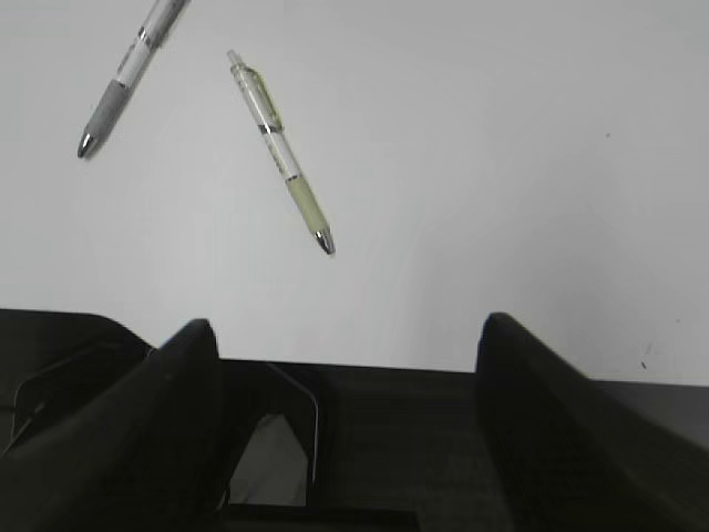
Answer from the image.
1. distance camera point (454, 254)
13.7 in.
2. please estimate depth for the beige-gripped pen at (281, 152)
13.5 in.
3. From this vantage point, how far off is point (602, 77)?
14.0 in.
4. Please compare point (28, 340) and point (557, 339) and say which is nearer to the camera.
Point (557, 339).
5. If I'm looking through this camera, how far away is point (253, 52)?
14.1 in.
